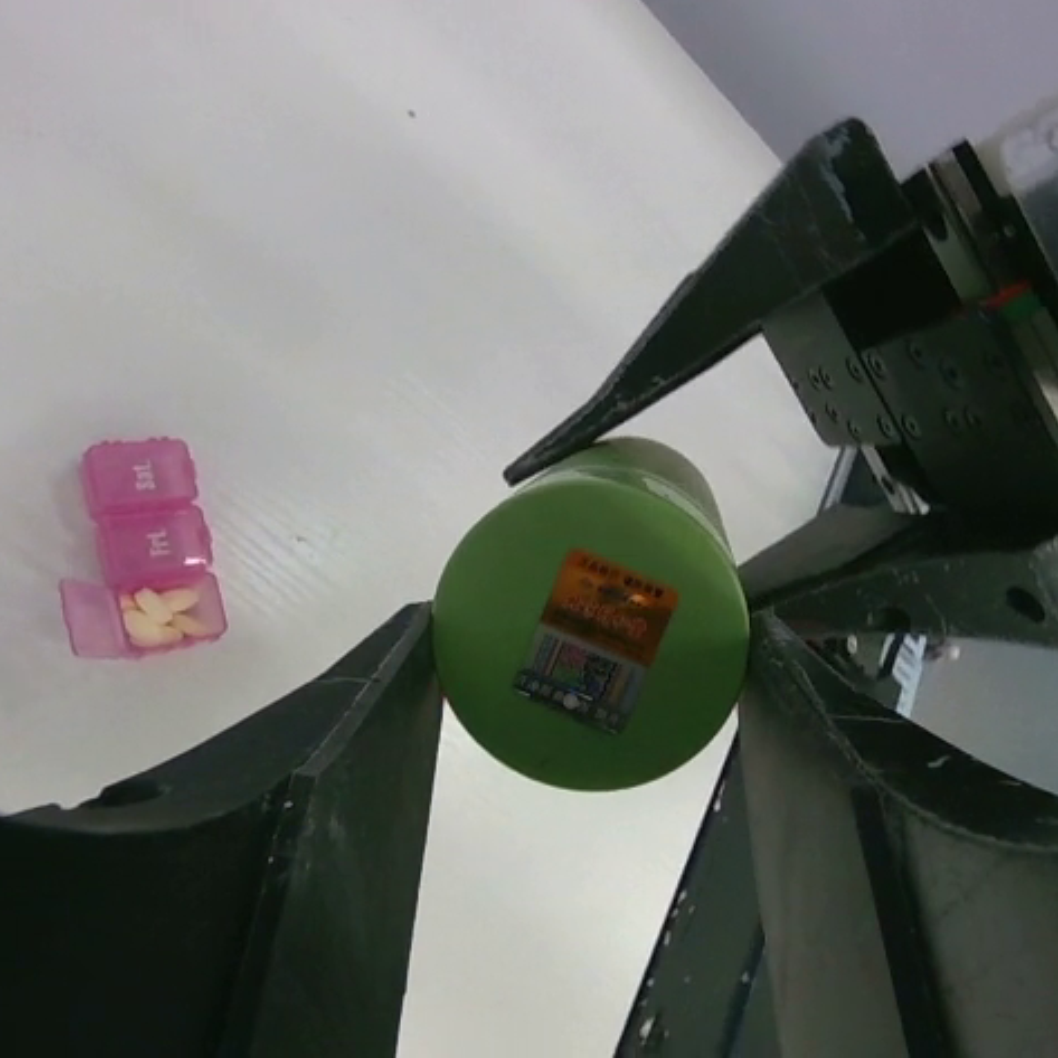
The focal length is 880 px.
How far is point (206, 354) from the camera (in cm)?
39.8
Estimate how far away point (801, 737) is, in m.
0.100
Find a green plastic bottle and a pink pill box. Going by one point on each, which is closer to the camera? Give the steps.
Green plastic bottle: pixel (587, 616), depth ~ 13.2 cm
Pink pill box: pixel (155, 605), depth ~ 34.3 cm
Depths: 13.2 < 34.3
Closer: green plastic bottle
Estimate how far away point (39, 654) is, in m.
0.331
